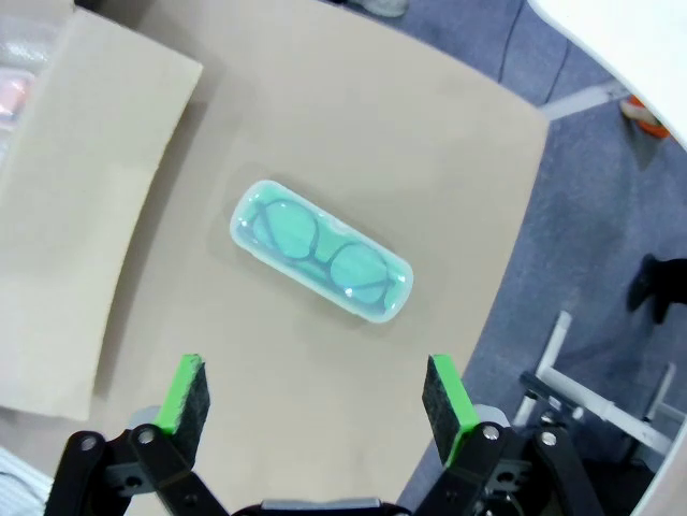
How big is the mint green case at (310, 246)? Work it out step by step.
True span ≈ 16.1 cm
Edges: (238, 202), (403, 303)
Apparent span = √((403 − 238)² + (303 − 202)²) = 193 px
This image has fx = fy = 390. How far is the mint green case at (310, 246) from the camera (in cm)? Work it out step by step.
Distance = focal length × true span ÷ apparent span = 390 × 16.1 ÷ 193 = 32.5 cm
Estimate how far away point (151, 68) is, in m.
0.25
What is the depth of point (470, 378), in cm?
132.0
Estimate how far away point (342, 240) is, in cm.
31.8
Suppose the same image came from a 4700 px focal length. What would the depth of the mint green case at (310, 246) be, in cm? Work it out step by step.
Distance = focal length × true span ÷ apparent span = 4700 × 16.1 ÷ 193 = 392.1 cm
